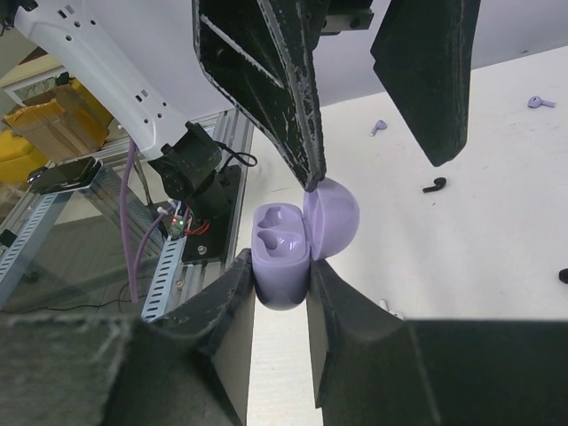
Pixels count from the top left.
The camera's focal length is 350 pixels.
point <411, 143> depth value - 52.5 centimeters.
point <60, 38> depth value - 35.8 centimeters.
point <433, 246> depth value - 40.1 centimeters.
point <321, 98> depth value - 74.3 centimeters.
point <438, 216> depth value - 42.5 centimeters.
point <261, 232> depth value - 12.9 centimeters.
